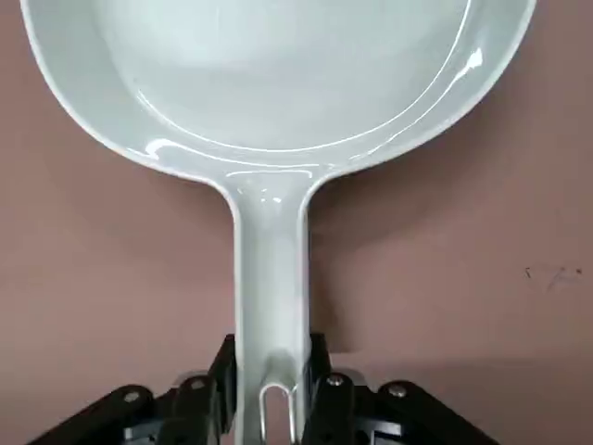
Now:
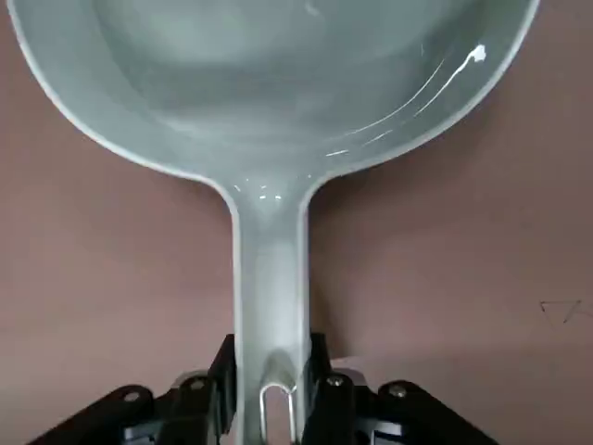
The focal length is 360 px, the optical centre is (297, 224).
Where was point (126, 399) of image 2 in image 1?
on the gripper
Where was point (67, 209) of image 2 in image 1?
[59, 166]
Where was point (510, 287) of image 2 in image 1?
[496, 252]
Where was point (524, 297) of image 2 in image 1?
[510, 262]
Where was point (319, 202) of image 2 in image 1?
hidden
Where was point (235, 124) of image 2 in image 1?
[227, 82]
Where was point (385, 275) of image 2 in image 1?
[373, 238]
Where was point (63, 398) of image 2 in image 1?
[51, 357]
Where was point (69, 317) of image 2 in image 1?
[59, 276]
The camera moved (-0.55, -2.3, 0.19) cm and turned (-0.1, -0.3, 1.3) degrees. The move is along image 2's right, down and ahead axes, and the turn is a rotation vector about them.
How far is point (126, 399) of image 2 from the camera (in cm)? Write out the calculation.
In image 1: it moves with the camera, so can't triangulate
Depth by eye ≈ 10.1 cm
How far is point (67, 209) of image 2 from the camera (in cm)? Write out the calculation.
In image 1: (59, 166)
Lens distortion: small
With the camera's turn undone = (59, 166) rotated by (0.1, 0.3, -1.3) degrees = (60, 171)
Parallax in y = 171 - 209 = -38 px
Pixels from centre = 171 - 224 = -53 px
Depth = (focal length × move down - pixels from centre × move ahead) / parallax = (360 × (-2.3) - (-53) × 0.19) / (-38) = (-828 - (-10.07)) / (-38) = -817.93 / (-38) = 21.5 cm
